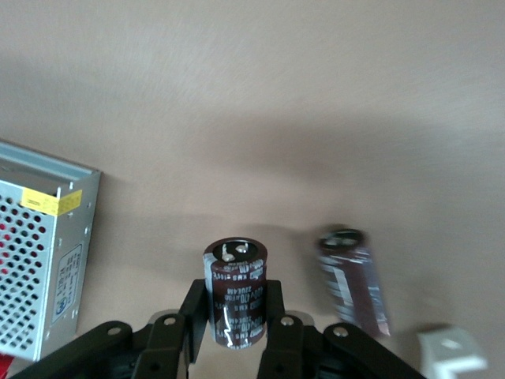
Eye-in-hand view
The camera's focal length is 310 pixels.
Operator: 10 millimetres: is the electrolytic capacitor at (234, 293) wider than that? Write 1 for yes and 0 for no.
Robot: 1
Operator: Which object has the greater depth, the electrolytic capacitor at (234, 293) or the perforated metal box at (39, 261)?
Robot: perforated metal box
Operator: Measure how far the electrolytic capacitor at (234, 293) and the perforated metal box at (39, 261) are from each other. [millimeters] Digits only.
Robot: 111
